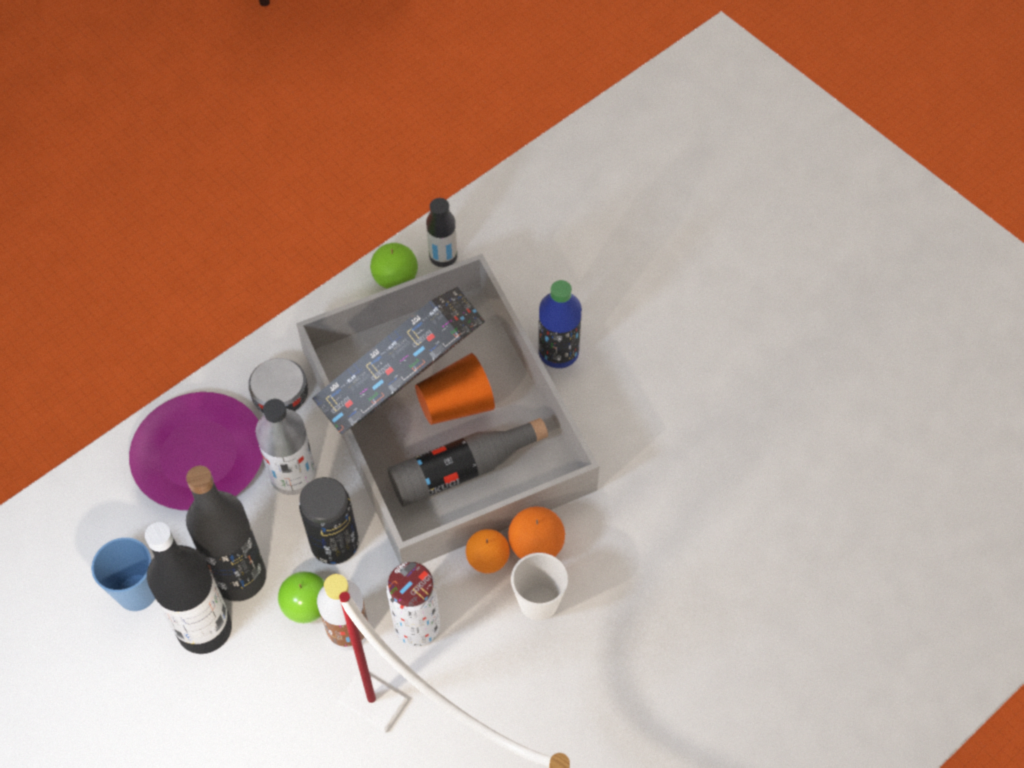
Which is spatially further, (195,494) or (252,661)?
(252,661)

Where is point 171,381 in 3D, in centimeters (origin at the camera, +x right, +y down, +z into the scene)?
(-75.5, -0.6, 329.1)

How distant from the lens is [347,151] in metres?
3.62

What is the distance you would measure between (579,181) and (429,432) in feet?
1.71

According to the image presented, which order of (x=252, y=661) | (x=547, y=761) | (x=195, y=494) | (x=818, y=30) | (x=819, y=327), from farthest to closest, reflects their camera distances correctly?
(x=818, y=30), (x=819, y=327), (x=252, y=661), (x=195, y=494), (x=547, y=761)

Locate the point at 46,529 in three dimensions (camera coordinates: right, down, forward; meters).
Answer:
(-0.658, 0.206, 2.100)

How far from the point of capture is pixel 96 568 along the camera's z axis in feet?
6.48

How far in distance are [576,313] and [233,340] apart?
141.0cm

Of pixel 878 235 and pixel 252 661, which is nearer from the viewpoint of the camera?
pixel 252 661

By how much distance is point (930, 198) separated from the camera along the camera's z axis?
239.1cm

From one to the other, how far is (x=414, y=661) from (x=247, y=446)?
0.41 meters

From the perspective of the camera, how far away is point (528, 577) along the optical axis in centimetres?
202.3

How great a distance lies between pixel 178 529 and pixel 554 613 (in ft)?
1.79

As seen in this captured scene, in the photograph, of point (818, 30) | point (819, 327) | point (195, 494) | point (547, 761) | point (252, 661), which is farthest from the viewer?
point (818, 30)

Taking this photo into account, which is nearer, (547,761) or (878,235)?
(547,761)

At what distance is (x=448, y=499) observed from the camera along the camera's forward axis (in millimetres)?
2117

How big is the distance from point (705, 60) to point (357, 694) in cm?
125.0

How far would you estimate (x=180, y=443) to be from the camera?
2.17m

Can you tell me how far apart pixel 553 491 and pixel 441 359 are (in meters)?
0.30

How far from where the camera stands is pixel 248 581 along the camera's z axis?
2.00 metres

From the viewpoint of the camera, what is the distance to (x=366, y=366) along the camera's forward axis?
6.634ft

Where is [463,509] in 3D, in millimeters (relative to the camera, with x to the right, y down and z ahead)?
(-69, 178, 2108)

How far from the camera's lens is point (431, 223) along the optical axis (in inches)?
88.43
